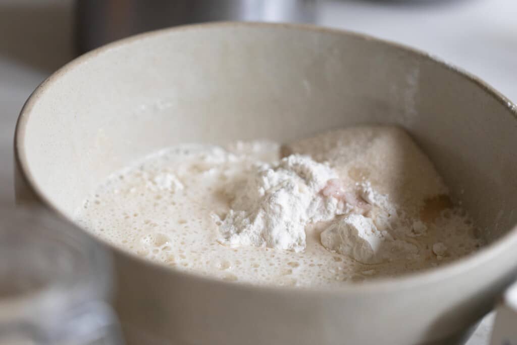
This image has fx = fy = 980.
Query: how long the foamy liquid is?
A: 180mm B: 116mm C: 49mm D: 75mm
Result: A
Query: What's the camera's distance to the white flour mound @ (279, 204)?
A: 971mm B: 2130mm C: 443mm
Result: C
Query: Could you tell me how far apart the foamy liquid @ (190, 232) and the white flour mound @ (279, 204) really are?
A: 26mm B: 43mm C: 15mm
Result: B
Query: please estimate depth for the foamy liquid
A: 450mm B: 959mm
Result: A
